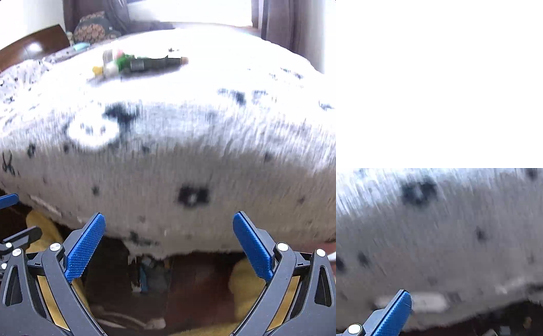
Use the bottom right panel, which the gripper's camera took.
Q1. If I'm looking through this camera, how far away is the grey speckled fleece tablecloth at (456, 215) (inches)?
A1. 6

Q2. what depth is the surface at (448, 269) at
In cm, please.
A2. 17

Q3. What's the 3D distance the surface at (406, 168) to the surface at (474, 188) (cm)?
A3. 7

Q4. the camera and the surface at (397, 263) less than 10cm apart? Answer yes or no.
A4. no

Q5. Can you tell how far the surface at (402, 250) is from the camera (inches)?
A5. 6

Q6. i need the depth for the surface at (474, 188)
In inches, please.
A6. 5

